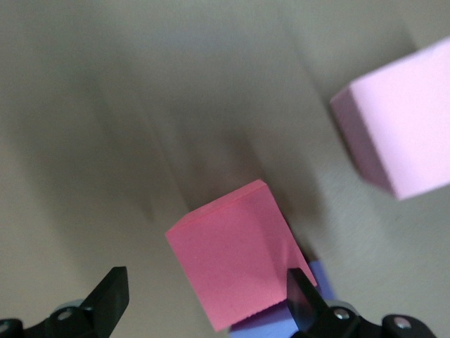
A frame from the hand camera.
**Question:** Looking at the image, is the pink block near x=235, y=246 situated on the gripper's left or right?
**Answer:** Confirmed: right.

